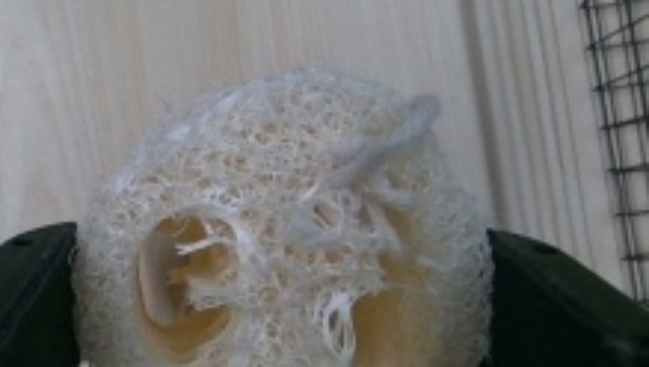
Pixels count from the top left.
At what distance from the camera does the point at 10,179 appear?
The camera is separated from the point at 10,179 by 18 cm.

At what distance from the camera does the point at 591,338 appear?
The camera is separated from the point at 591,338 by 8 cm.

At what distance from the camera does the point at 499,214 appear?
The camera is separated from the point at 499,214 by 21 cm.

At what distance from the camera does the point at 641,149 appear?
The camera is separated from the point at 641,149 by 22 cm.

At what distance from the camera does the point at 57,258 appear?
The camera is separated from the point at 57,258 by 8 cm.

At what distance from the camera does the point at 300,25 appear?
The camera is separated from the point at 300,25 by 20 cm.

